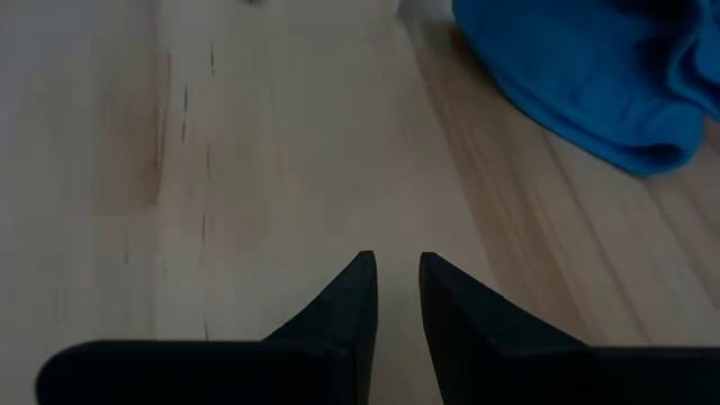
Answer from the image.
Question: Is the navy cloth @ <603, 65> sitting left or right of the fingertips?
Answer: That's right.

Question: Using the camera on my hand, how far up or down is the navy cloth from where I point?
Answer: About 5.7 cm up.

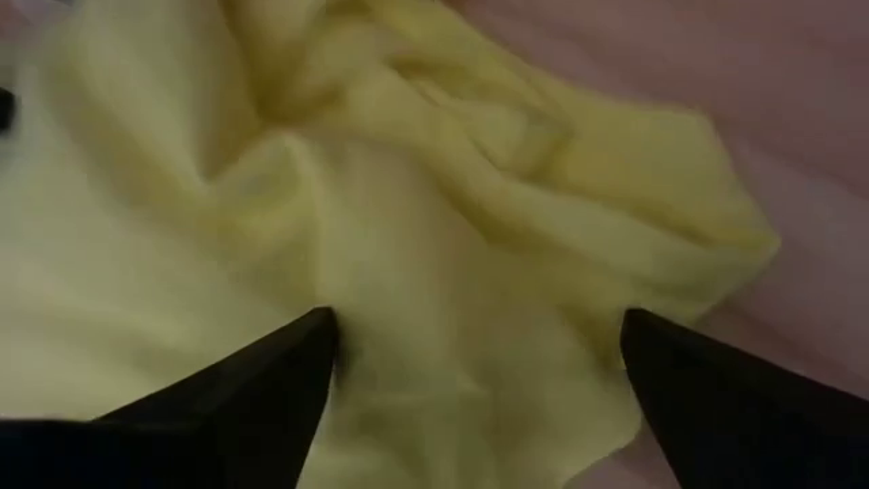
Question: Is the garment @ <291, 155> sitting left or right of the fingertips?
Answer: That's left.

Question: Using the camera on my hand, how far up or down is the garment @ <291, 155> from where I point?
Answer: About 3.6 cm up.

